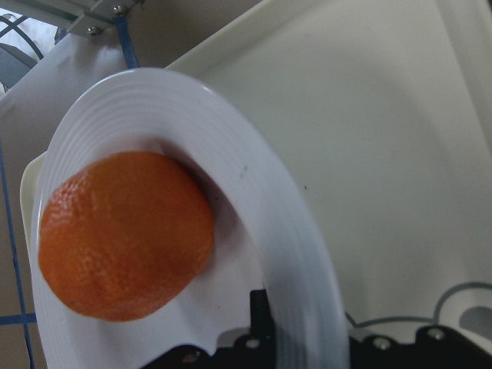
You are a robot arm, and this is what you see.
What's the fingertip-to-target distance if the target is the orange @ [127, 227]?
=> ~0.075 meters
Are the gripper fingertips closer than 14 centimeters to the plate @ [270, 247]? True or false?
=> true
